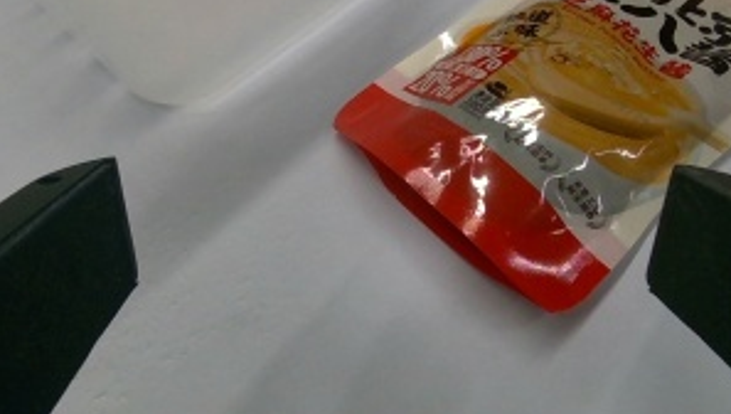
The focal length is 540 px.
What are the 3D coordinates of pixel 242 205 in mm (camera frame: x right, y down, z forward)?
(-38, 0, 165)

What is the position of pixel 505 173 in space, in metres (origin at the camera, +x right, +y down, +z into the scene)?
(0.037, -0.009, 0.144)

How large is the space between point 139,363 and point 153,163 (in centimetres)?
6.6

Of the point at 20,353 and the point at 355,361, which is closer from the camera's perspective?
the point at 20,353

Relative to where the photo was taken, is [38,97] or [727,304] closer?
[727,304]

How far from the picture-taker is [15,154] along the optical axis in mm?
181

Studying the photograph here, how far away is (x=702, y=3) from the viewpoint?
18.1 cm

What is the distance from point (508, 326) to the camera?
14.1cm

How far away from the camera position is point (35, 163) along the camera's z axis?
0.178m

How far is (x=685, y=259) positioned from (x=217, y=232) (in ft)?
0.398

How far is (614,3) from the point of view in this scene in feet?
0.589

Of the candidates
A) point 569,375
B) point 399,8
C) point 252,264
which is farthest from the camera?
point 399,8

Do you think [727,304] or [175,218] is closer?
[727,304]

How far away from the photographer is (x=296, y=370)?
0.455 feet

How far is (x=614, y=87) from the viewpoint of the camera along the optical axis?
156mm

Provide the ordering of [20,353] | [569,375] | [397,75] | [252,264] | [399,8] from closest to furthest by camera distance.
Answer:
[20,353]
[569,375]
[252,264]
[397,75]
[399,8]

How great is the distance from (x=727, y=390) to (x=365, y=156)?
113mm

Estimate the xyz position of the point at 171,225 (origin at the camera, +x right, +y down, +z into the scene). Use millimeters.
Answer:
(-60, 6, 163)

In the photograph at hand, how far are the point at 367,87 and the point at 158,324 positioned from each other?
98 millimetres

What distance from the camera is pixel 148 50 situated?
0.161m

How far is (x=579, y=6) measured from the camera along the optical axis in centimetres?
17.7

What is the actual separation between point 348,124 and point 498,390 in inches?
3.50

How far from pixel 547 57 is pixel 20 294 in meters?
0.148
